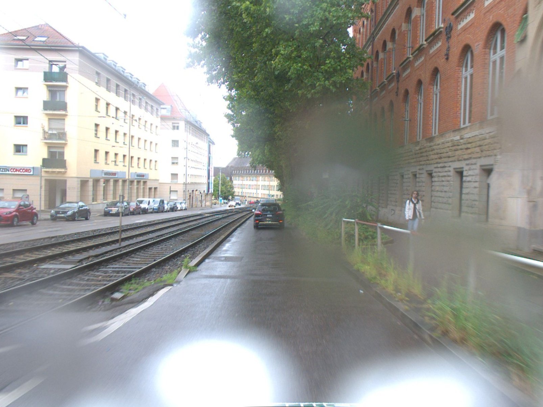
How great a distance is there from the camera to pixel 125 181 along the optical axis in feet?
246

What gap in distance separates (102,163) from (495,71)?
176ft

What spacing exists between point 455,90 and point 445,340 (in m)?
16.8

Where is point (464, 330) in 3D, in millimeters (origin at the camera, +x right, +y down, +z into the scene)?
(2000, 1254, 5643)

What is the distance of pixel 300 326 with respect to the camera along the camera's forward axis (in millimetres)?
7134

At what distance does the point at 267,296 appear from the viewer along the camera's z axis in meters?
9.05

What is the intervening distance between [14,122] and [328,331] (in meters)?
56.5

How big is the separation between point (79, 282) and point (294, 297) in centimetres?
509

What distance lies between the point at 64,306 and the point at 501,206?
31.6 ft

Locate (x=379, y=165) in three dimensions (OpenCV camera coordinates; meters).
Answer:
(7.13, -2.39, 36.08)

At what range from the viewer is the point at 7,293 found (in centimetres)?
934

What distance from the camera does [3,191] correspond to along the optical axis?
5666cm

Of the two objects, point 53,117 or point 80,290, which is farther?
point 53,117

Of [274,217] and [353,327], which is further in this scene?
[274,217]

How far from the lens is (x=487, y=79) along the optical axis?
18.1 m

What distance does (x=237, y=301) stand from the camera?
872 cm

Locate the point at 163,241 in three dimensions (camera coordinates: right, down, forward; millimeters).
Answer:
(-4238, 1435, 21730)

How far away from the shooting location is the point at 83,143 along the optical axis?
2276 inches

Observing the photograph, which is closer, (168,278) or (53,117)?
(168,278)

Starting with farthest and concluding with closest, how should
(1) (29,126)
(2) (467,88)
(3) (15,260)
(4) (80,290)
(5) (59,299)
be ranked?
(1) (29,126) → (2) (467,88) → (3) (15,260) → (4) (80,290) → (5) (59,299)

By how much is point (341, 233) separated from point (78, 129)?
148 ft

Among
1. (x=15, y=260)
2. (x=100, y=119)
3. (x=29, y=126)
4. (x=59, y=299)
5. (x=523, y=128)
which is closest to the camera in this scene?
(x=59, y=299)

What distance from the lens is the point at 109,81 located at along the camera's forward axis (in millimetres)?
66513
